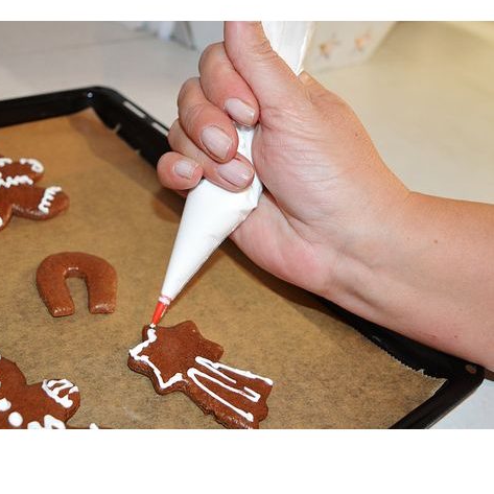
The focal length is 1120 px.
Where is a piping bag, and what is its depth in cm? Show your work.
Pixel: (220, 202)
Endpoints: (154, 325), (302, 22)
Span in pixels = sqrt((302 - 154)^2 + (325 - 22)^2) = 337 px
True span: about 15.8 cm
Depth = focal length * true span / span in pixels = 1120 * 15.8 / 337 = 52.5 cm
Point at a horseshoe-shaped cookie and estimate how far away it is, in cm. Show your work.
Pixel: (76, 269)
Endpoints: (36, 278), (116, 287)
Span in pixels = sqrt((116 - 36)^2 + (287 - 278)^2) = 81 px
True span: about 4.0 cm
Depth = focal length * true span / span in pixels = 1120 * 4.0 / 81 = 55.3 cm
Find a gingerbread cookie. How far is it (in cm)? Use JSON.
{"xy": [1, 396], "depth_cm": 48.5}
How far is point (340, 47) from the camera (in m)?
0.832
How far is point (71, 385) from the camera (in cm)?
49.4
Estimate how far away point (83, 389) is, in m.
0.498
